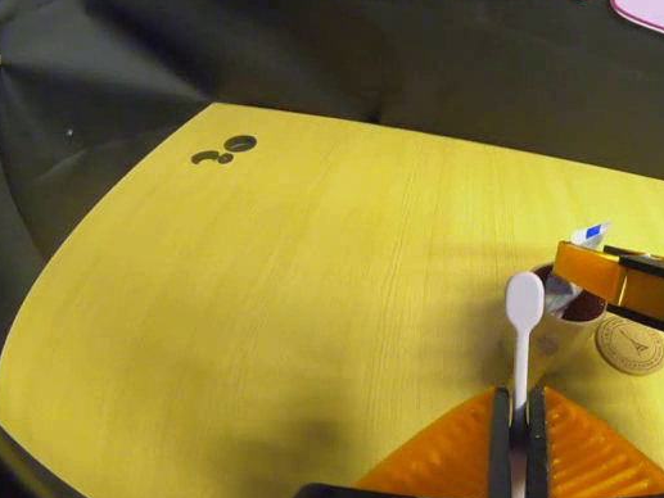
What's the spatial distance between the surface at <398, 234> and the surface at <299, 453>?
Around 30.6 centimeters

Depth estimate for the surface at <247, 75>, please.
Around 63.1 centimeters

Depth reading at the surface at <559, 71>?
Around 48.4 centimeters

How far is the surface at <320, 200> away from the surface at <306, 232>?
Around 6.7 centimeters

